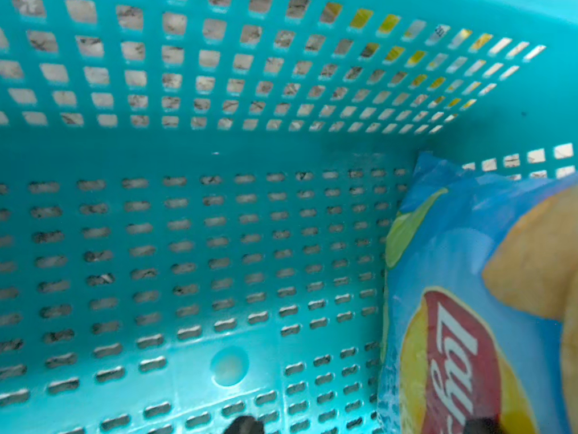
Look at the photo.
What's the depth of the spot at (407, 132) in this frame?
That's 201 millimetres.
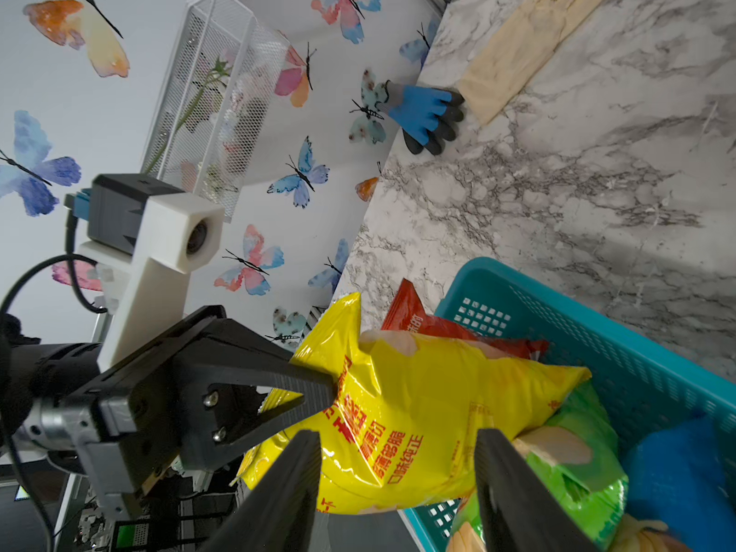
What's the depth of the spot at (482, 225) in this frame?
That's 452 millimetres.
